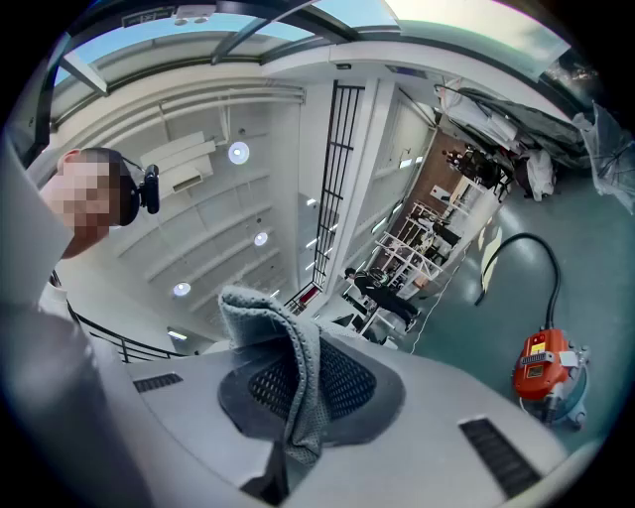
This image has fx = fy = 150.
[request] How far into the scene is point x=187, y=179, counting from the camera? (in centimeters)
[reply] 216.7
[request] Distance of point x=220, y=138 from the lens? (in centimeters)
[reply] 252.2
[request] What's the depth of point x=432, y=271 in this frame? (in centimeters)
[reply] 340.3
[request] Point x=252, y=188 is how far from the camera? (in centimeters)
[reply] 415.7
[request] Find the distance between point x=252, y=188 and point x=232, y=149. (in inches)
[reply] 57.6
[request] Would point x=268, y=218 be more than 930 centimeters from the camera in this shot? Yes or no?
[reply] No
